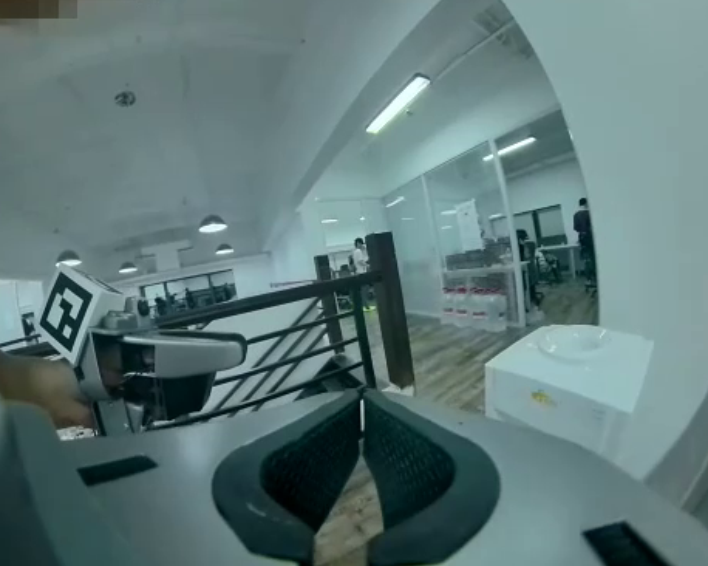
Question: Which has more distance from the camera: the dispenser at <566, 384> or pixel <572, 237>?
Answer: pixel <572, 237>

